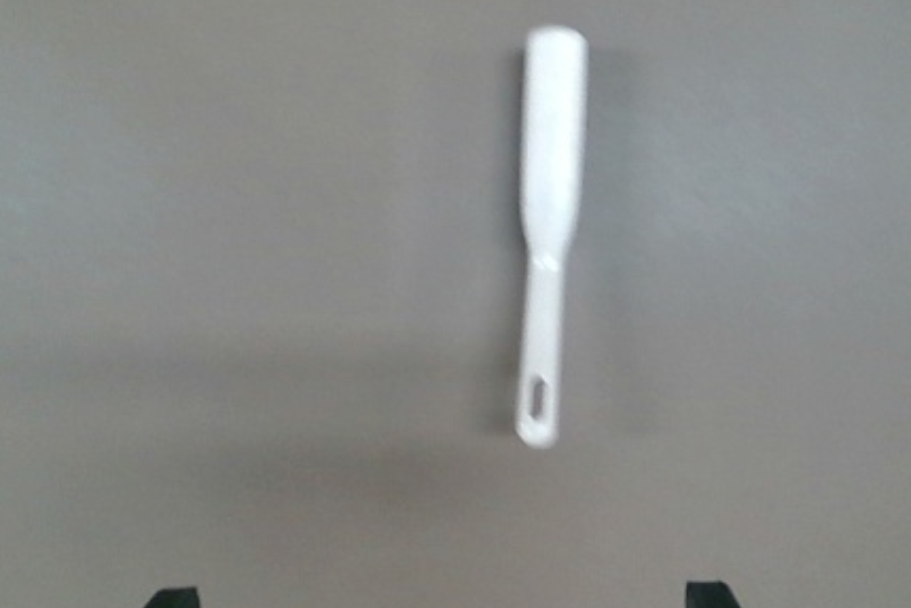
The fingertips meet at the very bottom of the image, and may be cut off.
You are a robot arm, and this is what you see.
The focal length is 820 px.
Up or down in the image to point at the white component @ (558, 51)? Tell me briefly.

Up from the camera's view.

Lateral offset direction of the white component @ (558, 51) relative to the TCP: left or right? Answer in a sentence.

I'm going with right.

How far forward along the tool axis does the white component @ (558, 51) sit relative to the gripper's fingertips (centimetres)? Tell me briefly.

Estimated 40.0 centimetres.

